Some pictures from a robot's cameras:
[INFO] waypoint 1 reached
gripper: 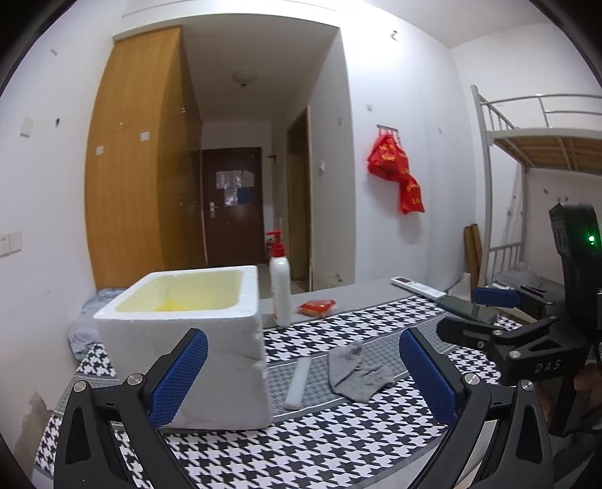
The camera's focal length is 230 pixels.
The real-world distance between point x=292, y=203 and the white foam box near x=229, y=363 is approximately 2.8 m.
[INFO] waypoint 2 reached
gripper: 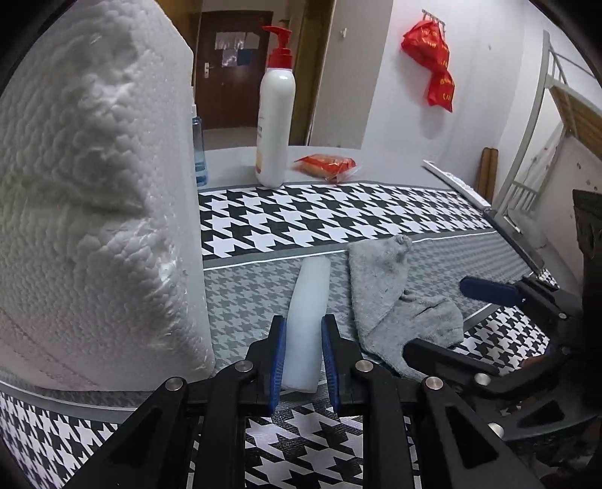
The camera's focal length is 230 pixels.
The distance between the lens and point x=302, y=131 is 2.4 m.
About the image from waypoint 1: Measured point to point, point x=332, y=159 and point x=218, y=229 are 2.6 m apart.
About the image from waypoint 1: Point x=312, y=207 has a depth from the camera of 2.2 m.
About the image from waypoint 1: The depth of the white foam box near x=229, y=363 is 0.2 m.
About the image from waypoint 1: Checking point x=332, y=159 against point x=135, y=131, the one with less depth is point x=135, y=131.
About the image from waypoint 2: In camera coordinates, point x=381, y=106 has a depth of 1.0 m.
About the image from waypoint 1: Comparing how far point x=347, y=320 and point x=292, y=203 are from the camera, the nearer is point x=347, y=320.
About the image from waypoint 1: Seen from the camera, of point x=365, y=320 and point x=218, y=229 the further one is point x=218, y=229.
